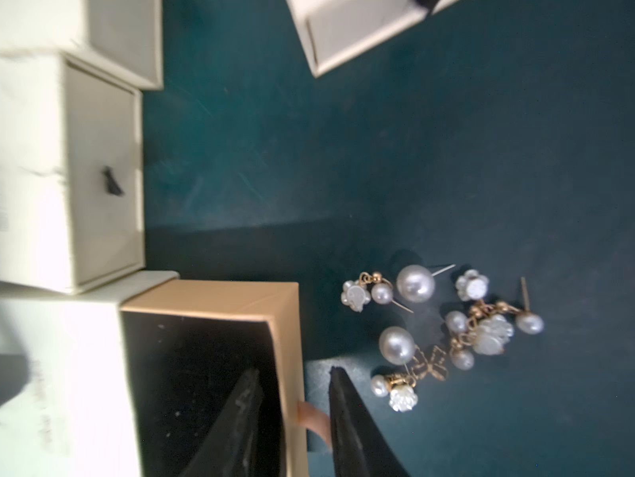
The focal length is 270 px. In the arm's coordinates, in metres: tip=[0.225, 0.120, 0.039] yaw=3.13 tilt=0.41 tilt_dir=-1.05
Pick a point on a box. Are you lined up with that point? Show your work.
Box: pixel (23, 130)
Spot straight below the gripper: (284, 387)
Gap right in the picture ~ -0.095 m
Gap up in the picture ~ 0.085 m
Picture right, in the arm's axes = (cos(yaw), sin(yaw)) = (cos(3.13), sin(3.13)) = (-1.000, 0.012)
Picture up, in the arm's axes = (-sin(yaw), cos(yaw)) = (-0.012, -1.000)
Move = gap right * picture right + gap up * picture up = -0.095 * (-1.000, 0.012) + 0.085 * (-0.012, -1.000) = (0.094, -0.086) m
Goal = tip + move = (0.225, 0.120) + (0.094, -0.086) = (0.319, 0.034) m
Distance to move = sqrt(0.094**2 + (-0.086)**2) = 0.127 m
Lined up (within 0.02 m)? 0.127 >= 0.02, so no
